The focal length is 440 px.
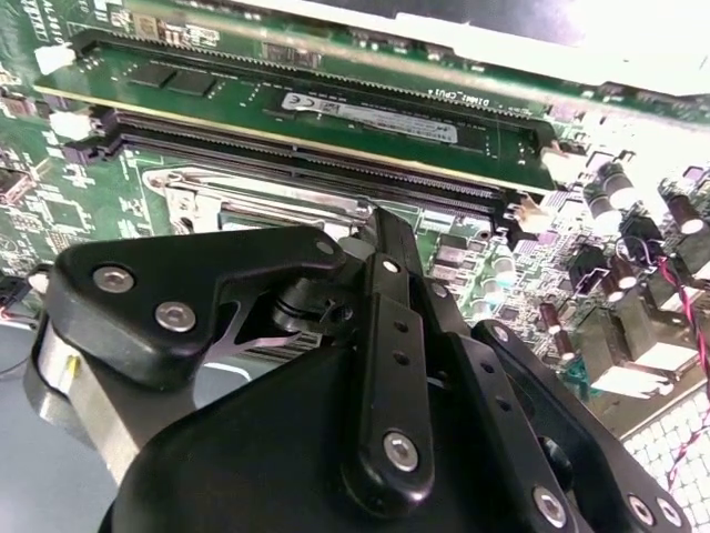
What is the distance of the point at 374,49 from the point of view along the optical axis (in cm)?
12.2

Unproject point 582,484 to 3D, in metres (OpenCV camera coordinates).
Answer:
(0.045, 0.043, 0.086)

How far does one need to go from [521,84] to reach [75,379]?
0.127m

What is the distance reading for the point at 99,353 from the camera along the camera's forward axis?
6.9 cm

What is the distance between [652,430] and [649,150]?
112 millimetres

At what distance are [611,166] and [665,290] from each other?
54 mm

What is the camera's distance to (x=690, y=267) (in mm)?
148

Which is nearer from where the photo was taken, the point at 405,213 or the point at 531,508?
the point at 531,508

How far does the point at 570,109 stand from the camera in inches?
4.97

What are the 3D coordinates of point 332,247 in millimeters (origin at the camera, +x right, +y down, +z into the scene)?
(-5, -4, 115)

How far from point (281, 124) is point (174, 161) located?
0.068 meters

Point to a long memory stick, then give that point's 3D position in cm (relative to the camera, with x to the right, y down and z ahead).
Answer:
[334,110], at (-0.5, -4.2, 11.9)

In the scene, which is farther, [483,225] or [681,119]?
[483,225]

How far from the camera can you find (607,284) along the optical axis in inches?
6.45

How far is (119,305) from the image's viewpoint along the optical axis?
0.221 ft

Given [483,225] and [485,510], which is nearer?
[485,510]

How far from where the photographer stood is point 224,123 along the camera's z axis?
0.355ft

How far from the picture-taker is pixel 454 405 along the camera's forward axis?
0.086 metres
